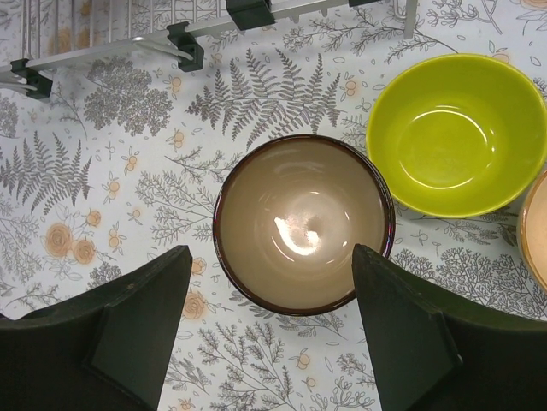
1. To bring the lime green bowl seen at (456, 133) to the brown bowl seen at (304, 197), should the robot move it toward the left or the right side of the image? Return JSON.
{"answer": "left"}
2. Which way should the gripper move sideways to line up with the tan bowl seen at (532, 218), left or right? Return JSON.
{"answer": "right"}
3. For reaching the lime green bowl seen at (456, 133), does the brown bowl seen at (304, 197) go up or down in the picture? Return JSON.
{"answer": "up"}
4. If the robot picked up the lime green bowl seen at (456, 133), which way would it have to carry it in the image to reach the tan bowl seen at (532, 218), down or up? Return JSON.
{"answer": "down"}
